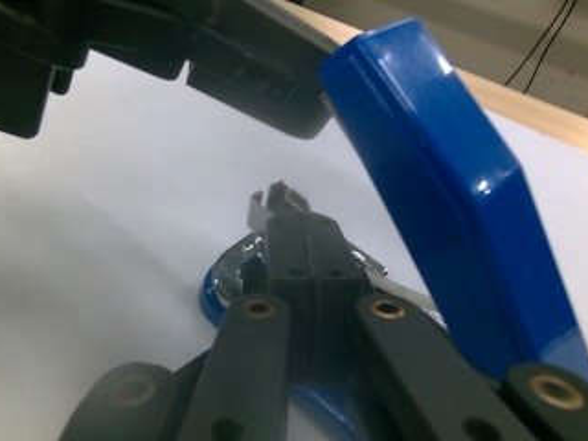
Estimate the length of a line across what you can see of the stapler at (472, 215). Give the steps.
Real size: about 2.9 cm
Edges: (409, 249), (527, 186)
Size in the image = sqrt((527 - 409)^2 + (249 - 186)^2) = 134 px
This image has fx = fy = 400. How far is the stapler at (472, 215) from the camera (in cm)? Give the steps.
Distance from the camera = focal length * real size / size in the image = 400 * 2.9 / 134 = 8.7 cm
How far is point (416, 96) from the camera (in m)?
0.09
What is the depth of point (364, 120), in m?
0.09
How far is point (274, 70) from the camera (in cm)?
9.1
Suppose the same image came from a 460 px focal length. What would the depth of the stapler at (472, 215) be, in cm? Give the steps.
Distance from the camera = focal length * real size / size in the image = 460 * 2.9 / 134 = 10.0 cm
